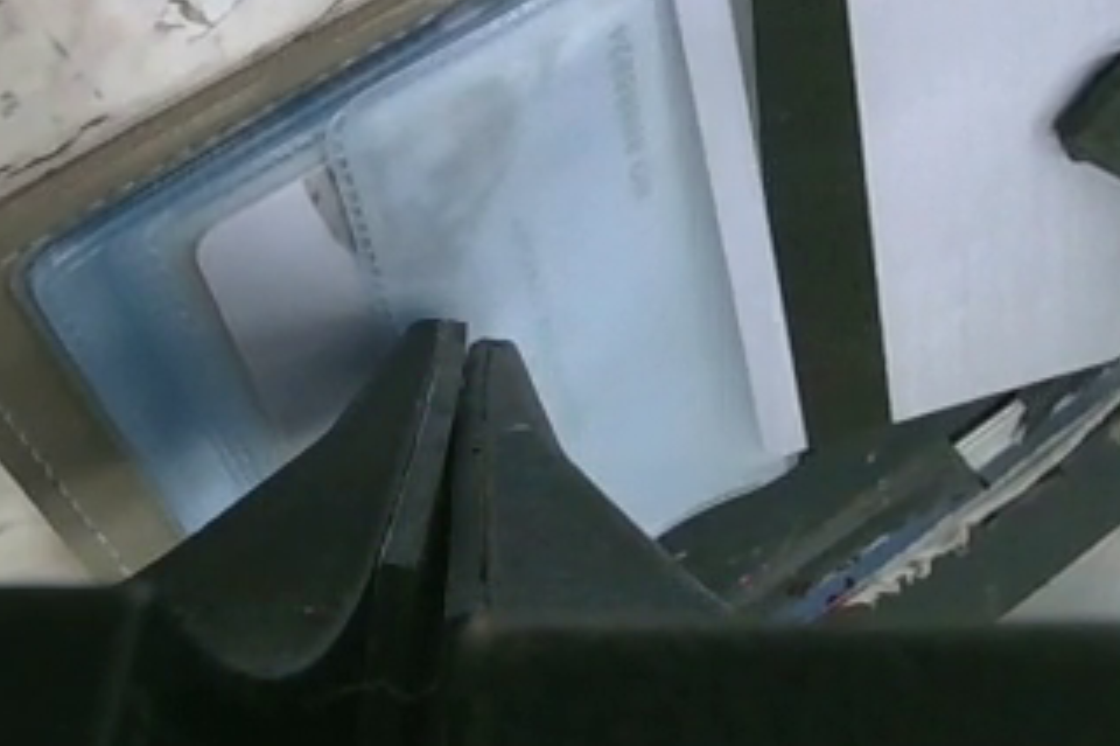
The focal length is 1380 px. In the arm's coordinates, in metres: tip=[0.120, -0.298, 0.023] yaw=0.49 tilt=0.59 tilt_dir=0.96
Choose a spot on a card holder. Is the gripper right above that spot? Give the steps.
Card holder: pixel (512, 155)
Where the gripper would land: (395, 303)
Gap right in the image ≈ 0.010 m
Gap up in the image ≈ 0.022 m
Image right, in the arm's axes = (cos(yaw), sin(yaw)) = (cos(0.49), sin(0.49)) = (0.882, 0.471)
Image up, in the arm's axes = (-sin(yaw), cos(yaw)) = (-0.471, 0.882)
Move = gap right · image right + gap up · image up = 0.010 · (0.882, 0.471) + 0.022 · (-0.471, 0.882) = (-0.002, 0.024) m
New position = tip + move = (0.120, -0.298) + (-0.002, 0.024) = (0.118, -0.274) m
Length of the move = √((-0.002)² + 0.024²) = 0.024 m
Lined up (within 0.02 m)? 0.024 ≥ 0.02, so no
